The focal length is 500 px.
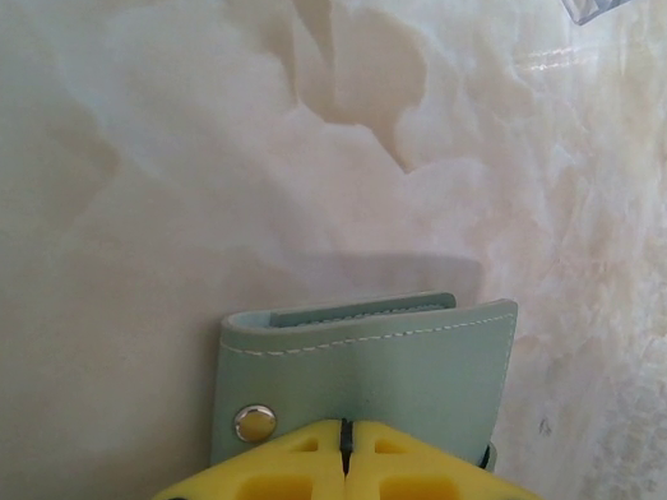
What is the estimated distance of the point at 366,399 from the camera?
0.095 metres

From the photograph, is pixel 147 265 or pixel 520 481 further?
pixel 520 481

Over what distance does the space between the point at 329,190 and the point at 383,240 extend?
20 millimetres

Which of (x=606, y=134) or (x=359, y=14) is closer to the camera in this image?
(x=359, y=14)

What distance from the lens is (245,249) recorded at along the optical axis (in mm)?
89

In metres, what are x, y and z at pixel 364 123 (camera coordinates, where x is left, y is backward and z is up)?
(-0.006, -0.104, 0.026)

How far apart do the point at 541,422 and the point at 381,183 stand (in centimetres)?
13.7

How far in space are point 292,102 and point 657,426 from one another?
0.366m

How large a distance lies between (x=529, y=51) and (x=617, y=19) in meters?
0.068

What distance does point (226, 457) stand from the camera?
8.4 cm

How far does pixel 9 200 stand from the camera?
6.4cm

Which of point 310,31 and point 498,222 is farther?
point 498,222

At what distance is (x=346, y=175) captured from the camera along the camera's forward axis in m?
0.103

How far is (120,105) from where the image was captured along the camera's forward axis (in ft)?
0.234

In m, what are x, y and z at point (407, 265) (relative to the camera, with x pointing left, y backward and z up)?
(-0.018, -0.121, -0.004)

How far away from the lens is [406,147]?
0.374 ft

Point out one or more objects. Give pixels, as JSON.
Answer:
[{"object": "thin bluish-grey inner strip", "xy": [362, 314]}]

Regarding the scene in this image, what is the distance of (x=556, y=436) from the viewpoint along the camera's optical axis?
20.7 centimetres
